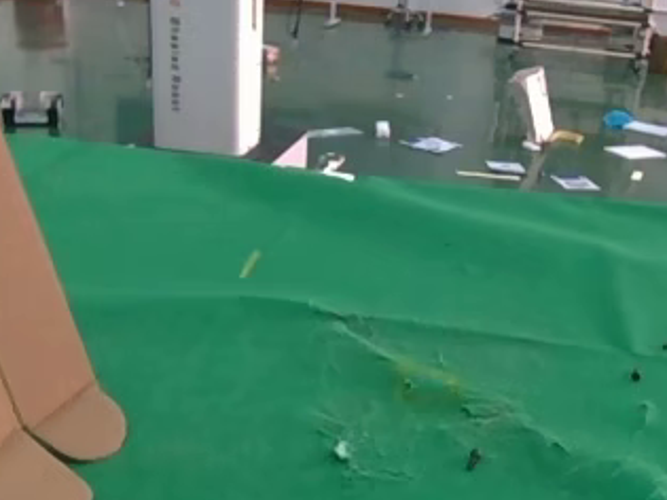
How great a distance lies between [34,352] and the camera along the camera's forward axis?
408 mm

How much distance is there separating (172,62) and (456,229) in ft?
6.483

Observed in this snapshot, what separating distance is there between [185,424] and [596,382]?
0.780ft

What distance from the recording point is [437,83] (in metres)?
5.047

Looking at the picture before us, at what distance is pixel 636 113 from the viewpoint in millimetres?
4615

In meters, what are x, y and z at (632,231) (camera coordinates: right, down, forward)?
(0.265, -0.016, 0.718)

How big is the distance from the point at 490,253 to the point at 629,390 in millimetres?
212

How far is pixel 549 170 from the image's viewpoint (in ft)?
11.816

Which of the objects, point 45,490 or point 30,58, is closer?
point 45,490

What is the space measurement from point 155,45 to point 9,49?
3.179 metres

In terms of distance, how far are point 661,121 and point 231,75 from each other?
114.36 inches

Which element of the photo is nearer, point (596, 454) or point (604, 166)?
point (596, 454)

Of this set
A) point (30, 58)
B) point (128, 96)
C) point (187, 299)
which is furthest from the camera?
point (30, 58)

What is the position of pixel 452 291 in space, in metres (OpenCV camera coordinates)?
(0.086, 0.030, 0.594)

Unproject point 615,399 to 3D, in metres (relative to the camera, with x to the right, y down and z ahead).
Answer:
(0.162, 0.086, 0.463)

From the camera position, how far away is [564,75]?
5460 millimetres

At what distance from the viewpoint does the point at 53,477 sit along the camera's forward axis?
37.6 centimetres

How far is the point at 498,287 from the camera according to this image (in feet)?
1.984

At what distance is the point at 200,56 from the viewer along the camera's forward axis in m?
2.502

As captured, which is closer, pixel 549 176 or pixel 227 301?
pixel 227 301

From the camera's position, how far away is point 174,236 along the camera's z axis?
671 mm

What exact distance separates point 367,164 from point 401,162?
0.162m

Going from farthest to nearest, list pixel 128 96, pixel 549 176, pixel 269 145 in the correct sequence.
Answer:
pixel 128 96 → pixel 549 176 → pixel 269 145
